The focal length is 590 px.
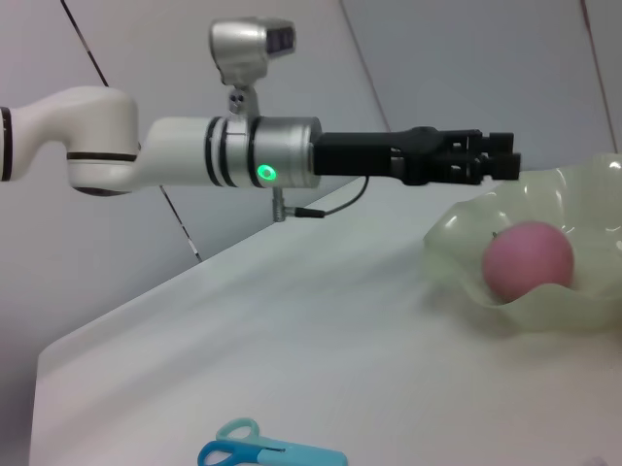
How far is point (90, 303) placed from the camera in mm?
824

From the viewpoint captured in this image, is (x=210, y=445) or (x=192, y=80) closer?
(x=210, y=445)

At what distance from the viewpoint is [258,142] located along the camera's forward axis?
455mm

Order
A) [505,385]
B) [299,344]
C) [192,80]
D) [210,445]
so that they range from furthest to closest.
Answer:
[192,80]
[299,344]
[210,445]
[505,385]

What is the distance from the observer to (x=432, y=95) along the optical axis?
0.769m

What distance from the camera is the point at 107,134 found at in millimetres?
479

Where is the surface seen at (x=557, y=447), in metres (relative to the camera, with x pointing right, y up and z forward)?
(0.134, -0.119, 0.332)

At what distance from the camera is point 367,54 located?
86.0cm

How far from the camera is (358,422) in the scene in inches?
16.33

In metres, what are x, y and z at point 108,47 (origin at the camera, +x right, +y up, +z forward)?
(-0.270, 0.242, 0.768)

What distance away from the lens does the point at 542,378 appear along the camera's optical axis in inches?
15.15

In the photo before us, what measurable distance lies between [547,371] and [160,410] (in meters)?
0.333

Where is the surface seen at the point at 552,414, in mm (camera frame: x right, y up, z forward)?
(140, -107, 355)

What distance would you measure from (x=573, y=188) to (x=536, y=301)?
7.12 inches

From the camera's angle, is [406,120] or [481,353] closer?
[481,353]

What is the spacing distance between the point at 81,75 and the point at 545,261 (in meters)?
0.615

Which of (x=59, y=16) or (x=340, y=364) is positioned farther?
(x=59, y=16)

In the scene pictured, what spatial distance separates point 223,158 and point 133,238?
422mm

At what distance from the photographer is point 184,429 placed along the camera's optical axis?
0.491 meters

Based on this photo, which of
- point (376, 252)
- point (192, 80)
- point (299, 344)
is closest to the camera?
point (299, 344)

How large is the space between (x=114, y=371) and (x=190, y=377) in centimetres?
12.5

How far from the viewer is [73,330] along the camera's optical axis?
82.1 cm

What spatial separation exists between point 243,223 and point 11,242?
31.0 centimetres
